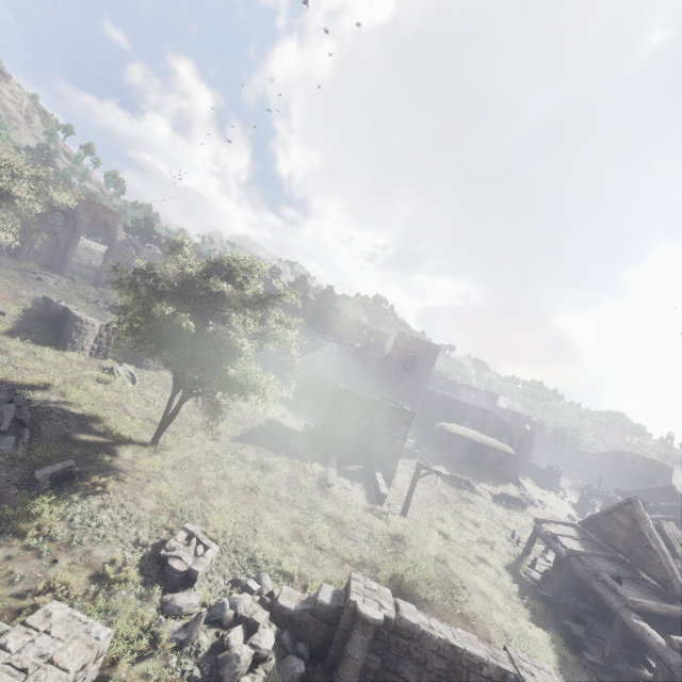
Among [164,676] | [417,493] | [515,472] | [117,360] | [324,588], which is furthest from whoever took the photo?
[515,472]

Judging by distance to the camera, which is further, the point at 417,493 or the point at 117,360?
the point at 417,493

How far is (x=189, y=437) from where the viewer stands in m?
18.4

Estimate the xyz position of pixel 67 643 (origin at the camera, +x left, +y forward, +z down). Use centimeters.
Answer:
(442, 551, 488)

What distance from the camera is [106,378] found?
66.3 feet

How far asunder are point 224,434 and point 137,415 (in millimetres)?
4592

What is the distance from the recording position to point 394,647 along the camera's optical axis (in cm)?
916

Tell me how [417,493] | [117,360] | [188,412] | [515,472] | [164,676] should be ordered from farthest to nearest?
[515,472]
[417,493]
[117,360]
[188,412]
[164,676]

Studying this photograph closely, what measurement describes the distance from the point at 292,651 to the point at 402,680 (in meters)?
3.05

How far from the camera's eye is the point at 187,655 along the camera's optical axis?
25.6 feet

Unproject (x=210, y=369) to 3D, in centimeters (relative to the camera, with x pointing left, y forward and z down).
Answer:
(519, 1355, 112)

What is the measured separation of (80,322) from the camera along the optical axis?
21.5 m

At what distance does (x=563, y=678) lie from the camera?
12109 mm

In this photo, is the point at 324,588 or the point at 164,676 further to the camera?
the point at 324,588

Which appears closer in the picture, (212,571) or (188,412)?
(212,571)

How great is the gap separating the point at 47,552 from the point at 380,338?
6447 cm

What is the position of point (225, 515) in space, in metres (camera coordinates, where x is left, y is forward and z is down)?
(4.51, 13.30, 6.80)

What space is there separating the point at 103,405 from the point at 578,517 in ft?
141

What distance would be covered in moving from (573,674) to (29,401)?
24205 mm

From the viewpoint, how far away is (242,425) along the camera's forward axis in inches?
863

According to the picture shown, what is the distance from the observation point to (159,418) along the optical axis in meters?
18.5

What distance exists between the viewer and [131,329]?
13.7m

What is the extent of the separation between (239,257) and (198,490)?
10.2 metres
